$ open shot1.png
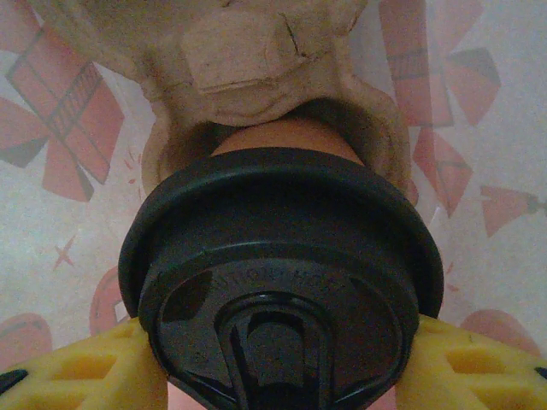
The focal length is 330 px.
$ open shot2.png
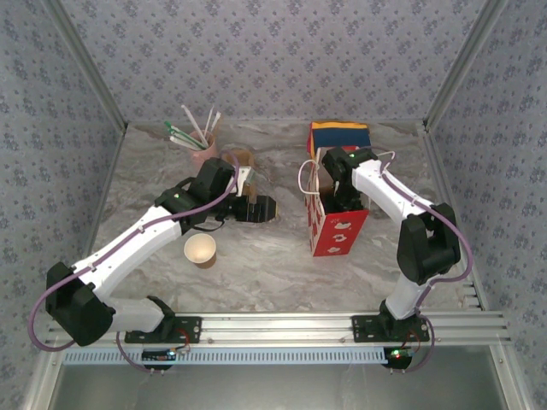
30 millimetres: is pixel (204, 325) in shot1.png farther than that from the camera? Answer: yes
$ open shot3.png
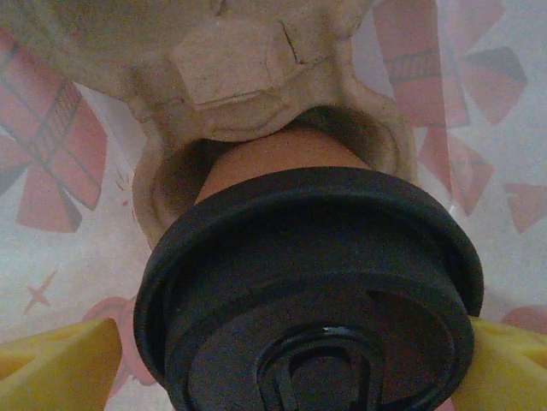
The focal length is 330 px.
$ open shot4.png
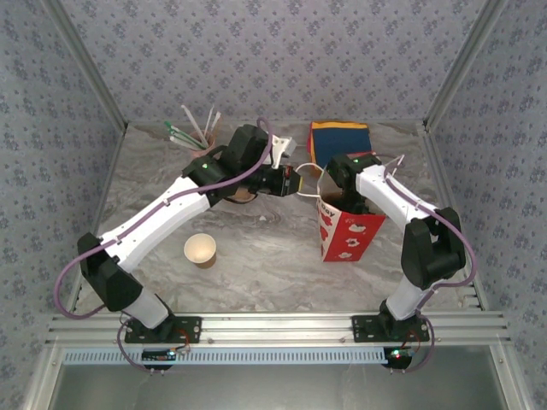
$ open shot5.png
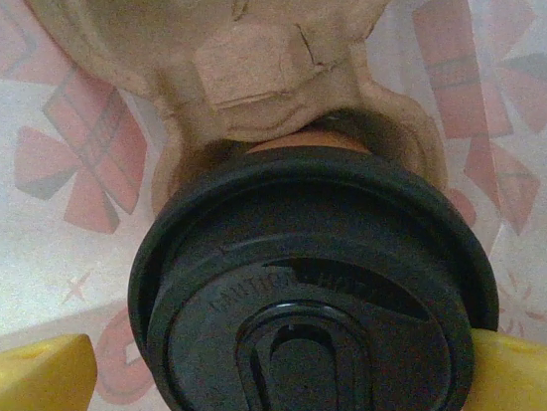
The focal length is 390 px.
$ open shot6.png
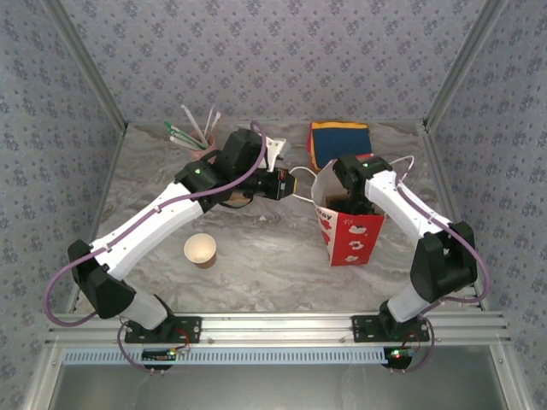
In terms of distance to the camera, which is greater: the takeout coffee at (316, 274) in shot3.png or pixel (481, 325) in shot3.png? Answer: That would be pixel (481, 325) in shot3.png.
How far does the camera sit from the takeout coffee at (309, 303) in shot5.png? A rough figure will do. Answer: 71 millimetres, roughly.
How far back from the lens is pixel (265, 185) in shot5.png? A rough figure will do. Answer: About 82 millimetres from the camera.
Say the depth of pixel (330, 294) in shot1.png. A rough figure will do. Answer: Around 69 millimetres.
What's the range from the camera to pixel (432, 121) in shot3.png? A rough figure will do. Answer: Its depth is about 157 millimetres.
